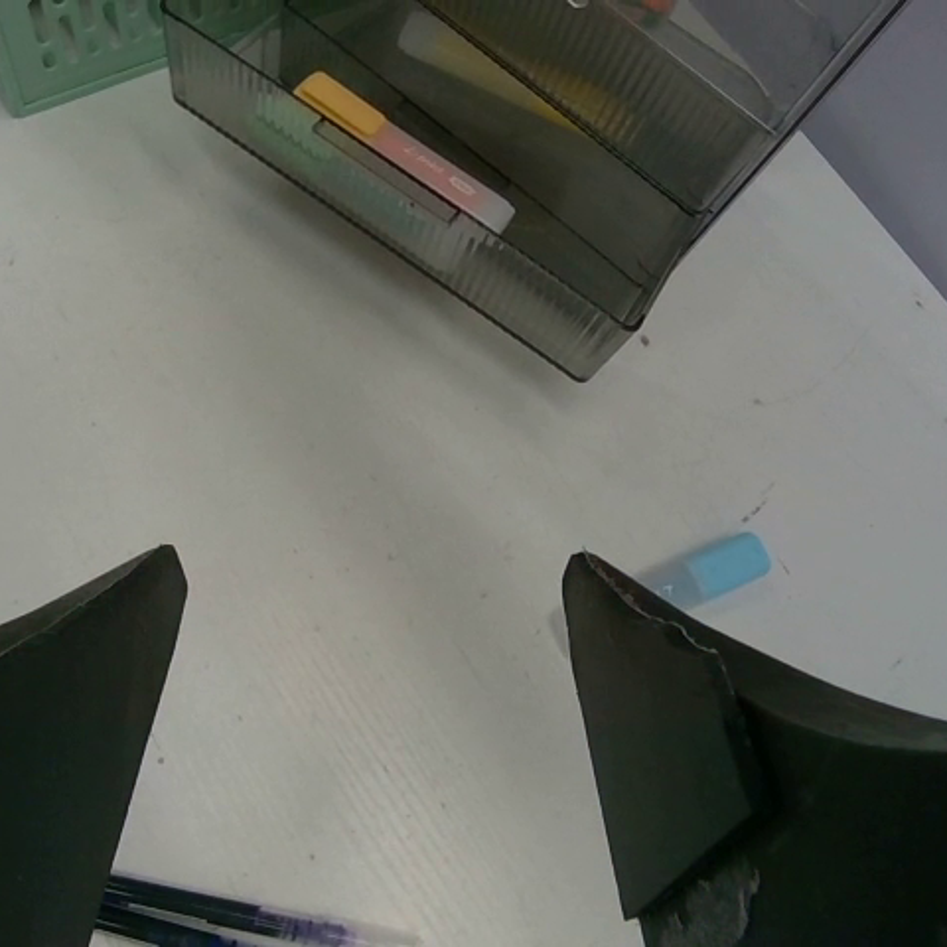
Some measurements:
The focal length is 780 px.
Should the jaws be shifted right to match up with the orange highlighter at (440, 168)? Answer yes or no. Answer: Yes
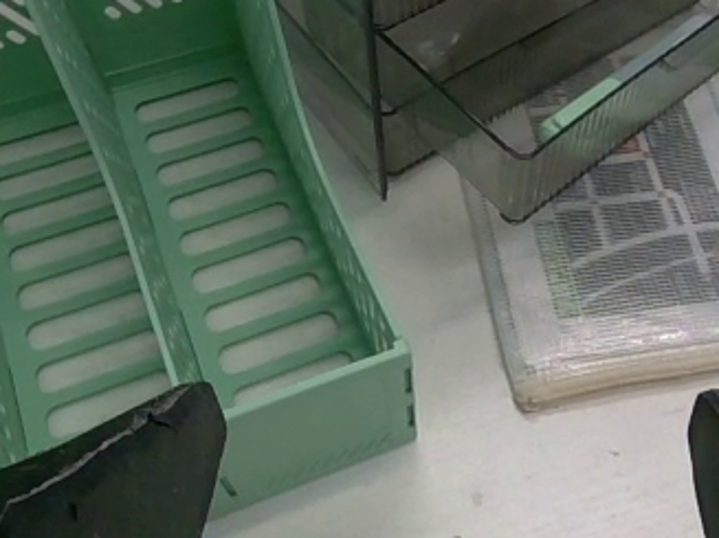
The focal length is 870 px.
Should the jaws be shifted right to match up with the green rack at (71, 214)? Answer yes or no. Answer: No
